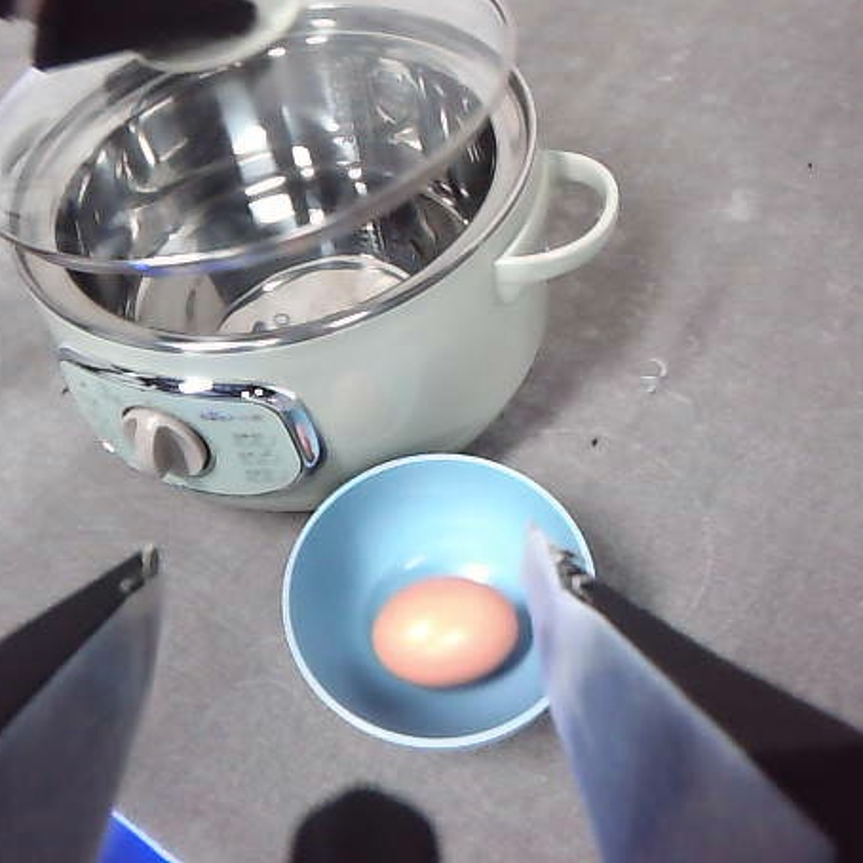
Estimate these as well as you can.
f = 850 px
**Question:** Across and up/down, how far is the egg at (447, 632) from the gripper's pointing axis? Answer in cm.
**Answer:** 3.8 centimetres right / 13.2 centimetres down

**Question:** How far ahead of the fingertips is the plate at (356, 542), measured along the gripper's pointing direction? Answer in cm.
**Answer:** about 21.1 centimetres

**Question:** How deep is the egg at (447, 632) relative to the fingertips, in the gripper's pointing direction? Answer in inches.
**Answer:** about 6.5 inches

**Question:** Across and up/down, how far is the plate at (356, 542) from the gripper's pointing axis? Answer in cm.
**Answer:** 0.3 centimetres right / 11.9 centimetres down

